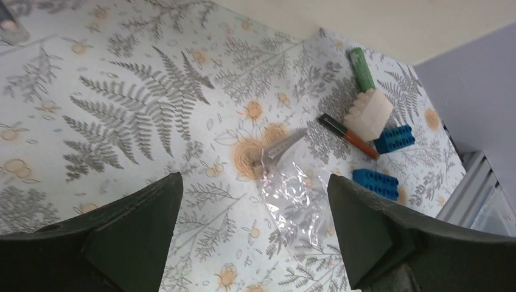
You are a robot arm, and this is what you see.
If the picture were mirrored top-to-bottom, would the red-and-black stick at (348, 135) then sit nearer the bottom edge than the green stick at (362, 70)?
no
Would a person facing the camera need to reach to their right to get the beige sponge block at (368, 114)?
no
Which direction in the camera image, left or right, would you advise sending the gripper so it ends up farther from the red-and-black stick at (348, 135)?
left
